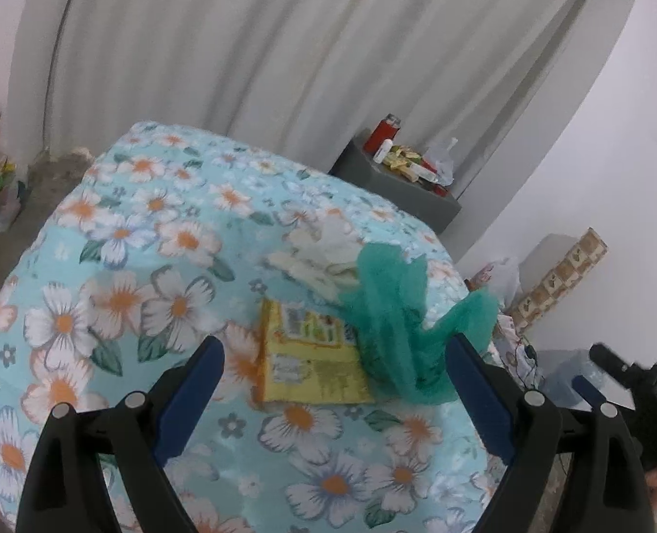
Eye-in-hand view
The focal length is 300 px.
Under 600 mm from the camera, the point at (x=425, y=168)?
no

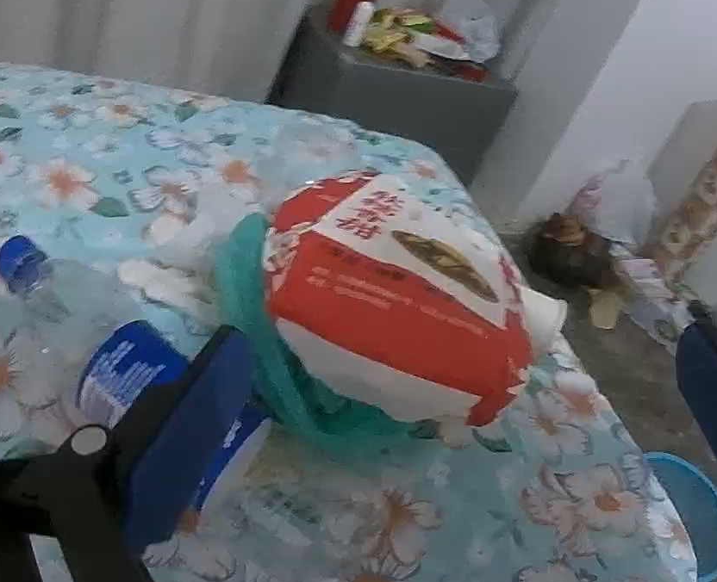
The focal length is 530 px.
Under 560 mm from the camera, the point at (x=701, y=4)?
no

